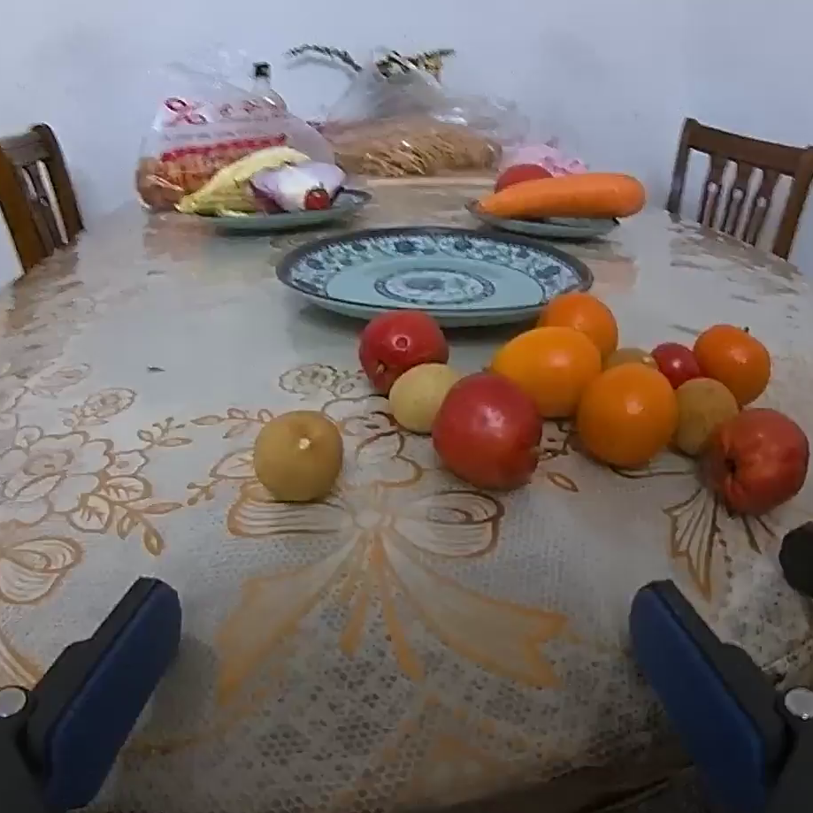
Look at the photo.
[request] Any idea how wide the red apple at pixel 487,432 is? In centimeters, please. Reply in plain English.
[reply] The true width of the red apple at pixel 487,432 is 2.9cm.
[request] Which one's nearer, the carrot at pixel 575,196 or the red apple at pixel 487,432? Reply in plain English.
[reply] Comparing the carrot at pixel 575,196 with the red apple at pixel 487,432, the nearer to the camera is the red apple.
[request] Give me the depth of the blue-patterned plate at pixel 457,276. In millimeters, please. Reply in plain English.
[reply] The blue-patterned plate at pixel 457,276 sits 313mm from the camera.
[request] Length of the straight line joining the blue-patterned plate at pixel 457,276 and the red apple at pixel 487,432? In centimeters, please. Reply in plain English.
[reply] The distance from the blue-patterned plate at pixel 457,276 to the red apple at pixel 487,432 is 19.6cm.
